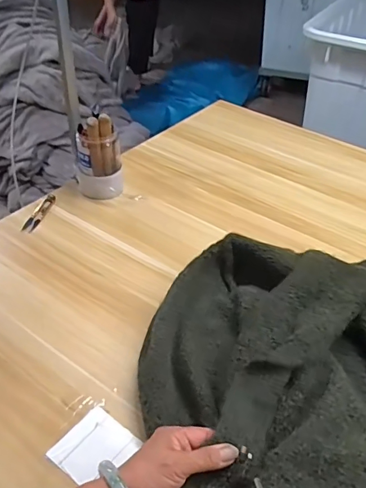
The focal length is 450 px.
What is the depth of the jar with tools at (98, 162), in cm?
78.9
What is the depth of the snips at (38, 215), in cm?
78.3
